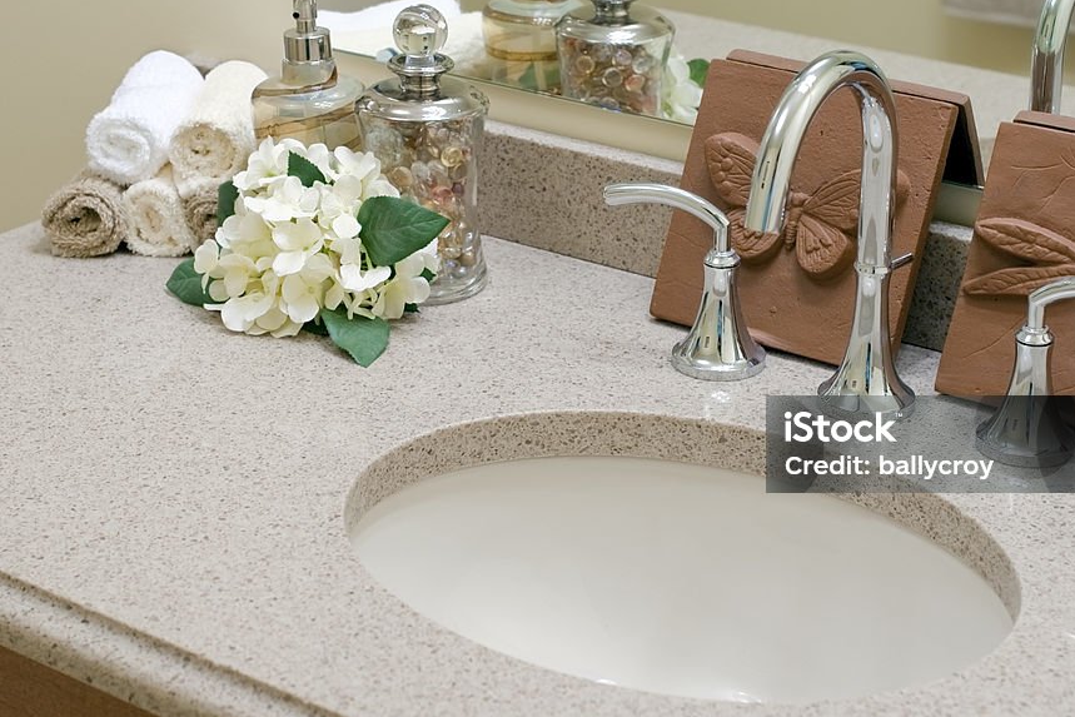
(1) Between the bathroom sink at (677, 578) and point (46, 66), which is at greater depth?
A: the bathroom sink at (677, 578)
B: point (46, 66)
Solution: B: point (46, 66)
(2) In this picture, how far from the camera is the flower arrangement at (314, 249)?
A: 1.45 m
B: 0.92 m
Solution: A: 1.45 m
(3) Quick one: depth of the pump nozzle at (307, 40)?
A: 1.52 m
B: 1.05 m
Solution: A: 1.52 m
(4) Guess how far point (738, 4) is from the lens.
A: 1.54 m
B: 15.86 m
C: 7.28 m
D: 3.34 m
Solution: A: 1.54 m
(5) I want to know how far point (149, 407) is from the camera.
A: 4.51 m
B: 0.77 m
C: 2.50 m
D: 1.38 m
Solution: D: 1.38 m
